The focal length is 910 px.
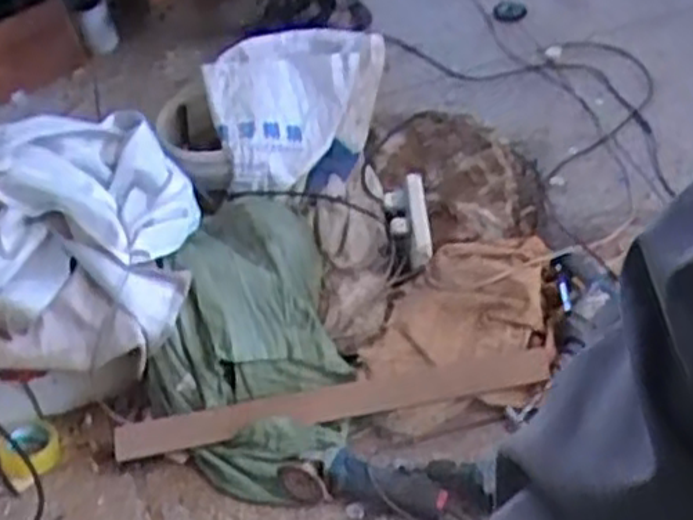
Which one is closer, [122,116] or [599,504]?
[599,504]

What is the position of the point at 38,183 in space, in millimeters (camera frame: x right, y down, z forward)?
(-549, -137, 1625)

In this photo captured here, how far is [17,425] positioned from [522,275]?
104.3cm

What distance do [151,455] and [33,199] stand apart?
0.517m

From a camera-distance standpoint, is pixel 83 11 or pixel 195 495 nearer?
pixel 195 495

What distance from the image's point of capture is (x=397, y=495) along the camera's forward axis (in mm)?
1572

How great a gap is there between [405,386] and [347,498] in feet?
0.784

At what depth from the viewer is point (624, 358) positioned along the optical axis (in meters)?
0.395

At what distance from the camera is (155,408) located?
1.797 m

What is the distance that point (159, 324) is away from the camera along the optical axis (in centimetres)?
164.8

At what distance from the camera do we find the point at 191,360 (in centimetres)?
170.4

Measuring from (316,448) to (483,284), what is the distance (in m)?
0.457

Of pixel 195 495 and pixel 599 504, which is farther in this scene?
pixel 195 495

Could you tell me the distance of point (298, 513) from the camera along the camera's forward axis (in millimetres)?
1593

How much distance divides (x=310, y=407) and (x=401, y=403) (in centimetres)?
17.2

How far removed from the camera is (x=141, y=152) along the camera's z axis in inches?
65.93

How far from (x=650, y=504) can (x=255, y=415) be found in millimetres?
1374

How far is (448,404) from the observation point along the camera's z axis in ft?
5.564

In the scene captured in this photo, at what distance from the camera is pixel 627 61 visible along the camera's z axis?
2.272 meters

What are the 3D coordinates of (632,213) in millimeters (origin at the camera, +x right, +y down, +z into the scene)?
(635, -103, 1995)

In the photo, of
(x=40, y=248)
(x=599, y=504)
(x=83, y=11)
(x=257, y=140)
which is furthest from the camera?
(x=83, y=11)

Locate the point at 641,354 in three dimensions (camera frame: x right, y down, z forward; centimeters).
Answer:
(12.0, 3.9, 36.8)

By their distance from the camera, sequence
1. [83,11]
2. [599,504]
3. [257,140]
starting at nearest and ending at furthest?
[599,504] < [257,140] < [83,11]
